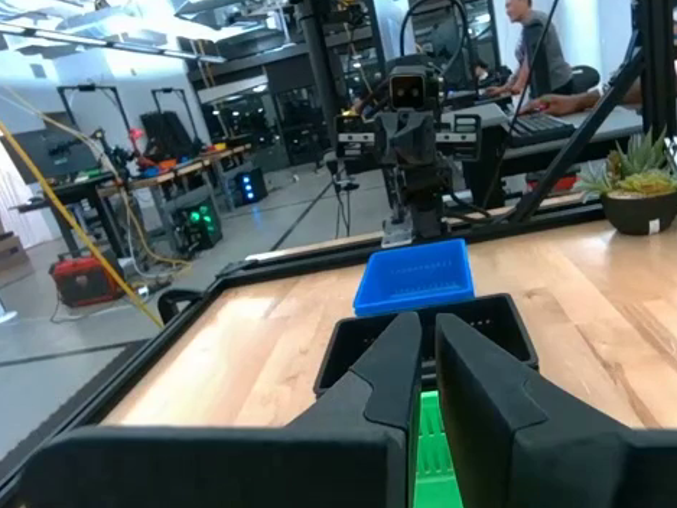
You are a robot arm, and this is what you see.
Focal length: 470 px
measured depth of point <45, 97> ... 15.6 feet
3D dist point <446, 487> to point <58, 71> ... 18.0 feet
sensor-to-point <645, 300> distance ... 1.4 feet
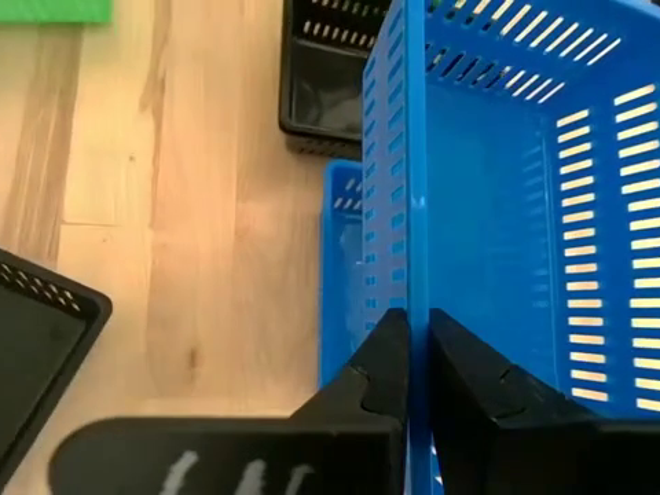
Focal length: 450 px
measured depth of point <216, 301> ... 0.9 feet
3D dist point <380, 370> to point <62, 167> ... 0.9 feet
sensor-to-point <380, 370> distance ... 0.2 feet
